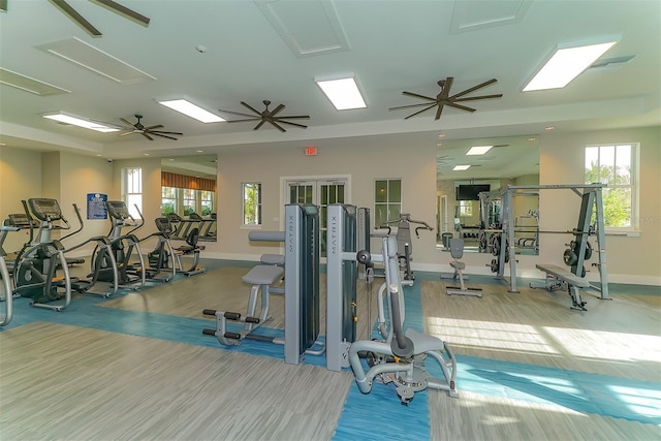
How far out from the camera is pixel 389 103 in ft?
16.8

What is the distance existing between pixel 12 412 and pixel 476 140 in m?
7.42

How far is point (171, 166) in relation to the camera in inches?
345

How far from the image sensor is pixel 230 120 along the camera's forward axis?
604 cm

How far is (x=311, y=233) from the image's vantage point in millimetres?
2729

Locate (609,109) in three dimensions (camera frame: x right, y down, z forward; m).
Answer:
(4.61, -1.82, 4.86)

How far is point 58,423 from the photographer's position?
1.83 m

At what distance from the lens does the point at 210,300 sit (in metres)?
4.45

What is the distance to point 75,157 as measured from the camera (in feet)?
27.3

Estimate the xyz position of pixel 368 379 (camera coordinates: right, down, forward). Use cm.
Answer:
(27, 112, 207)

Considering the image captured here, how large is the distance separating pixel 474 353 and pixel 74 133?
9.44 metres

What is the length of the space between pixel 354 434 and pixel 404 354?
55cm

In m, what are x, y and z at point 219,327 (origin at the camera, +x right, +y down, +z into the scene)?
(-1.05, 1.01, 2.78)

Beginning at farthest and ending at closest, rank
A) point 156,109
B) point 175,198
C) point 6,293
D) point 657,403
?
point 175,198, point 156,109, point 6,293, point 657,403

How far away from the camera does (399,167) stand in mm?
6887

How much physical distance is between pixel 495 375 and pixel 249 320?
7.08ft

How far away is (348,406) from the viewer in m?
2.01

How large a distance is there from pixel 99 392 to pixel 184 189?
7761 millimetres

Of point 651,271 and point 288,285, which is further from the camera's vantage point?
point 651,271

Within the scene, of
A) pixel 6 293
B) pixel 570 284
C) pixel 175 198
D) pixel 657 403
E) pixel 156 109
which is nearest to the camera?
pixel 657 403

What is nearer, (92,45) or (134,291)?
(92,45)

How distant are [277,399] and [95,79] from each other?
488 cm
